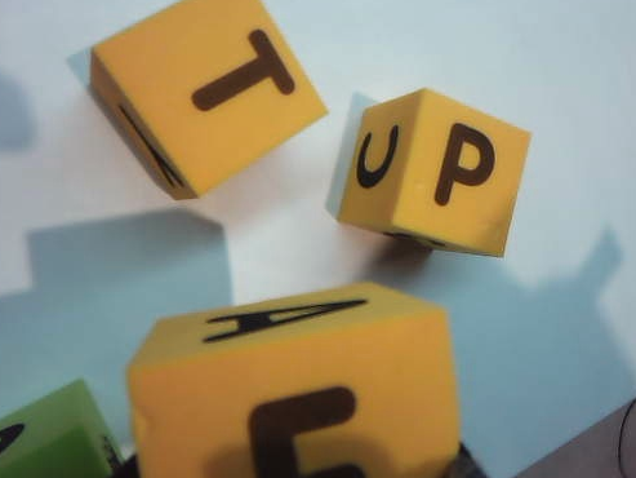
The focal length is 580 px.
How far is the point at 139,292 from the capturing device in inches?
8.66

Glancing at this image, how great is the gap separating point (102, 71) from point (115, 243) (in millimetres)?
66

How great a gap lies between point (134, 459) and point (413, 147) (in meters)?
0.14

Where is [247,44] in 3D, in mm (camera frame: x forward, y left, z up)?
(178, 21, 59)

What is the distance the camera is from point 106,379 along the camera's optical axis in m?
0.22

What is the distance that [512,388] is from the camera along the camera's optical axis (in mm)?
285

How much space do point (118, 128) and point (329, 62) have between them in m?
0.09

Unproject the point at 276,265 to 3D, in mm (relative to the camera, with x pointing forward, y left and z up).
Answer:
(238, 17, -11)

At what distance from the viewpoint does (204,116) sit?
0.17 m

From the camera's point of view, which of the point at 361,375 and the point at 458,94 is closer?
the point at 361,375

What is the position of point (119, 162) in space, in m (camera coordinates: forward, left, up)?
(0.215, 0.070, 0.027)

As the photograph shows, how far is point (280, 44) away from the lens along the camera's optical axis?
0.598ft

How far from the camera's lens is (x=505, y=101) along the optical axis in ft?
0.90

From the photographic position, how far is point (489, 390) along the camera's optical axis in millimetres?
279

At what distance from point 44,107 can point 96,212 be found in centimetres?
3.9

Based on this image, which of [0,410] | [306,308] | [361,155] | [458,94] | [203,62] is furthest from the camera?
[458,94]

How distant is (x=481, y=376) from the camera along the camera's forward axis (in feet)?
0.91

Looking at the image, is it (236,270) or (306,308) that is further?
(236,270)

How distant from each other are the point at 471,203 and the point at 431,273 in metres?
0.06

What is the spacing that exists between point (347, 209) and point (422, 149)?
0.158 feet

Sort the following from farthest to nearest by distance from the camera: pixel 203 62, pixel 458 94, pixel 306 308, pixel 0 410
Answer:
pixel 458 94 → pixel 0 410 → pixel 203 62 → pixel 306 308

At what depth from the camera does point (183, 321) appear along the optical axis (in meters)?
0.12
